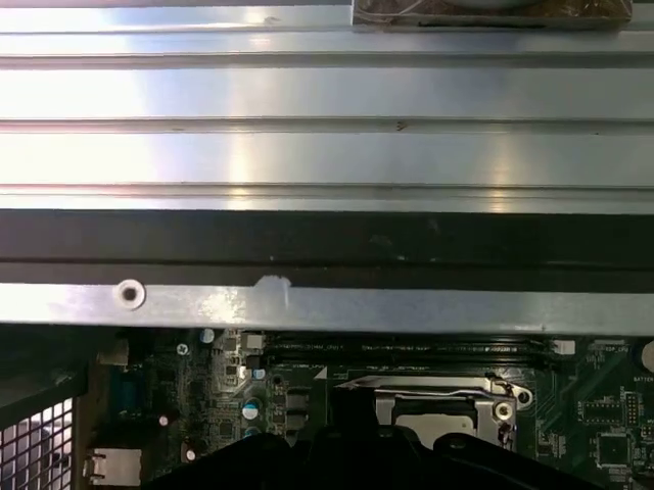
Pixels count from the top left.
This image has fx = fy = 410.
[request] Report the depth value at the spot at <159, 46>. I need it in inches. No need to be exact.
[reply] ~10 inches
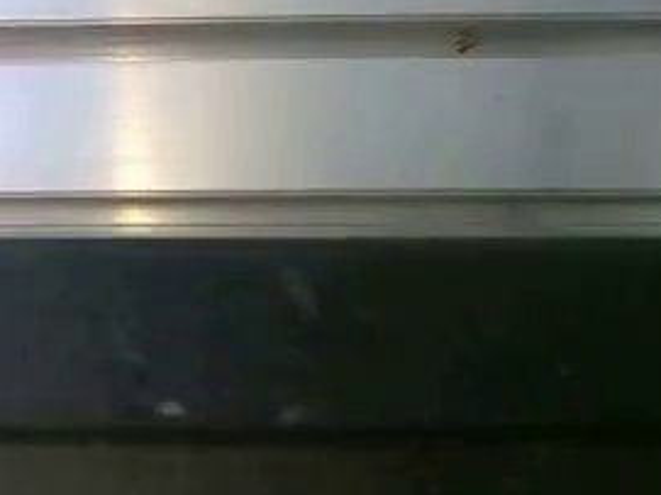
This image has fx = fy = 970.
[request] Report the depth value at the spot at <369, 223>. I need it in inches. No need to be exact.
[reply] ~9 inches
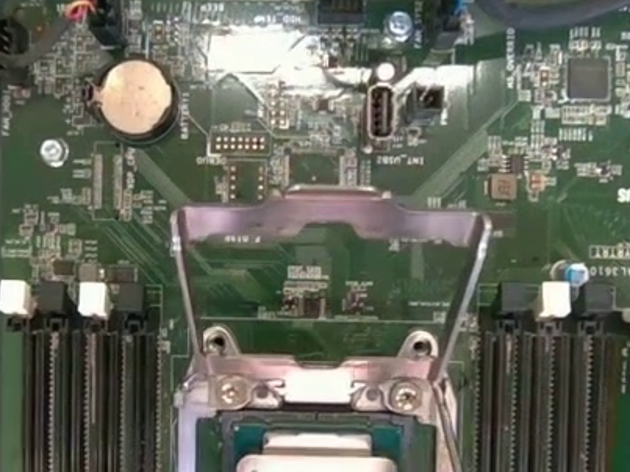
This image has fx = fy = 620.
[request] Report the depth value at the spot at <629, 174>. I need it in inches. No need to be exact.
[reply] ~7 inches
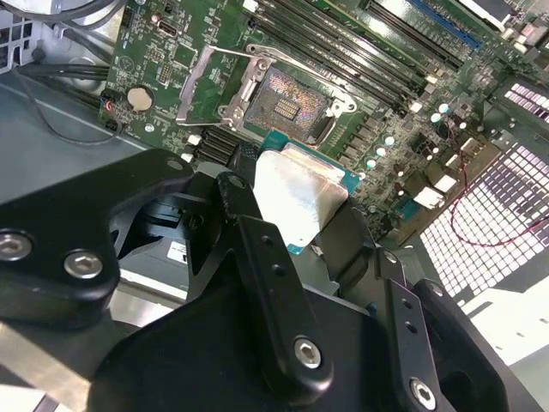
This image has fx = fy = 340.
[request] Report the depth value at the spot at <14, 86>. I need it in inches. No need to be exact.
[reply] ~11 inches
